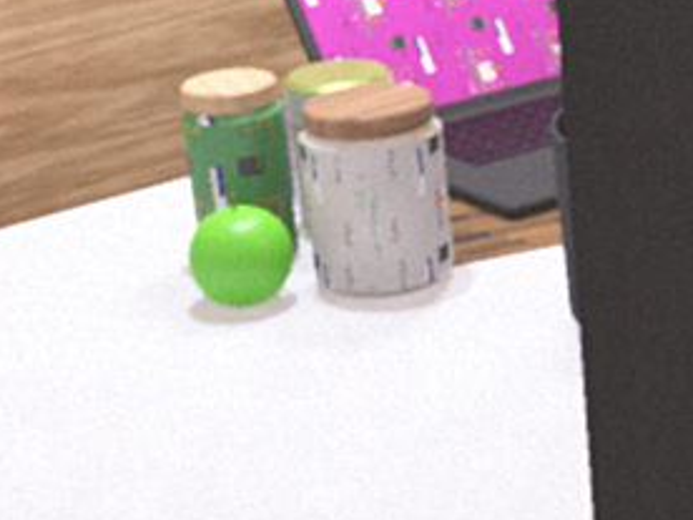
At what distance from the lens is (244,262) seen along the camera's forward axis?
1237 mm

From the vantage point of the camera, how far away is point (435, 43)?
159.9 centimetres

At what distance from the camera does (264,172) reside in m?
1.30

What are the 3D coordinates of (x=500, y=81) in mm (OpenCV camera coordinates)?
(124, -144, 1611)

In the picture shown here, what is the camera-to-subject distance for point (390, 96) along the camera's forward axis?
1.26 metres

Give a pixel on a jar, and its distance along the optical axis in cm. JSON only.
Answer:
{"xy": [375, 189], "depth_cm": 122.7}

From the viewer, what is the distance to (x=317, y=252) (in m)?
1.27

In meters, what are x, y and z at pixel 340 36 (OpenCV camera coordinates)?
(-0.005, -0.175, 1.568)

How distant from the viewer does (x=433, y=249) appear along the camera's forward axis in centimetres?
125.5

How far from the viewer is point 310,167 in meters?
1.25

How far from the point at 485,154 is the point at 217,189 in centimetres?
25.5

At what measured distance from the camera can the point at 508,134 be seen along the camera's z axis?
4.972ft
